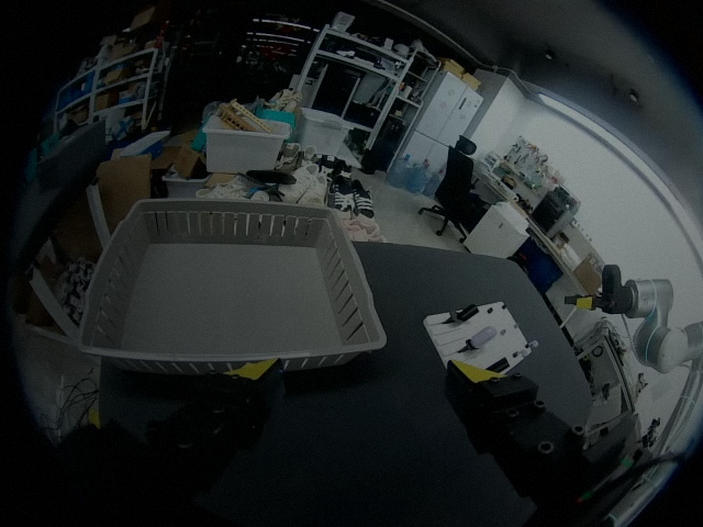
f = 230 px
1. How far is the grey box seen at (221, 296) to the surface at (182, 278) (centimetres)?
7.3 cm.
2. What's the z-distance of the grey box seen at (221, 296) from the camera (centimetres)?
26.9 cm.
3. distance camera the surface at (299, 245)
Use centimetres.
39.0 cm.
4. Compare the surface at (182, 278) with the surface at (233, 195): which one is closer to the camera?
The surface at (182, 278).
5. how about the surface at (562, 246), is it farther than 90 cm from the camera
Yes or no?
Yes.
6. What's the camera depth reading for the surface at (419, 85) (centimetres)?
245.5 cm.
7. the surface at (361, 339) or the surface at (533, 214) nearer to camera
The surface at (361, 339).
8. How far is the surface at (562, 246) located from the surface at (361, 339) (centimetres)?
294.0 cm.
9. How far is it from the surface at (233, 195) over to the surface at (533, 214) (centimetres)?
303.3 cm.
